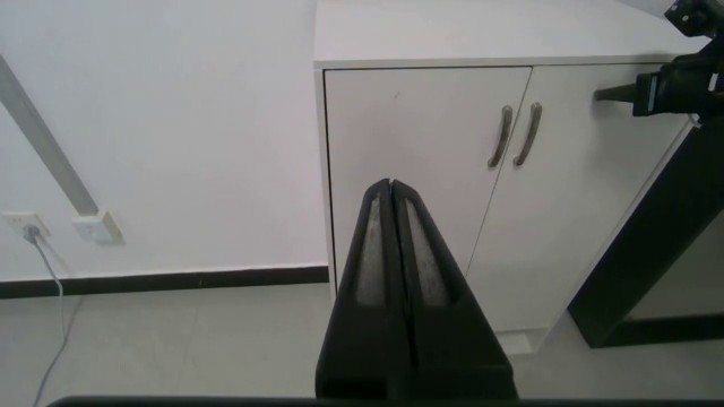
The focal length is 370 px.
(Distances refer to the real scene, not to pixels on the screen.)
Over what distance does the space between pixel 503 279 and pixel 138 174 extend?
0.793 m

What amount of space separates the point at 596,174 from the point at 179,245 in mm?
935

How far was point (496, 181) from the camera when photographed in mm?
546

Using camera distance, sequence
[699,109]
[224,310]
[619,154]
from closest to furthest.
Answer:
[699,109]
[619,154]
[224,310]

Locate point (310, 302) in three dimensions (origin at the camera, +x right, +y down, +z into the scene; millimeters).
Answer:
(-139, 266, 1048)

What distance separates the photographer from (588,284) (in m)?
0.936

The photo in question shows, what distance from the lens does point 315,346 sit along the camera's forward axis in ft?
3.157

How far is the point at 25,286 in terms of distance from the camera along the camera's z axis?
102.5cm

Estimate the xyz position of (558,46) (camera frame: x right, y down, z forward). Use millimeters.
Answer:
(237, -192, 443)

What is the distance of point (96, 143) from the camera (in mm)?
751

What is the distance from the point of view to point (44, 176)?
2.608 ft

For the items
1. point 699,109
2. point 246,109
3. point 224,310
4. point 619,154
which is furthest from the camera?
point 224,310

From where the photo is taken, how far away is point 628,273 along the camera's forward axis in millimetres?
804

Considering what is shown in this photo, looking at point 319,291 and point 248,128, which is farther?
point 319,291

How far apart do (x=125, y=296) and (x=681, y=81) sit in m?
1.260

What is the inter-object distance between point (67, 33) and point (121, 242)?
513 millimetres

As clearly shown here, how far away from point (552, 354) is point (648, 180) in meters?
0.595

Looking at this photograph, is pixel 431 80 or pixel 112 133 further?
pixel 112 133

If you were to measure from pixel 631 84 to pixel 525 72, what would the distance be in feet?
0.387

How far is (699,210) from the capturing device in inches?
25.18

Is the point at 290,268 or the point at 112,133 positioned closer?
the point at 112,133

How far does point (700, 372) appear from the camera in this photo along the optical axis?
0.959 m

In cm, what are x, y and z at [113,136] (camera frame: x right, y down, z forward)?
(-49.4, -14.3, 74.4)
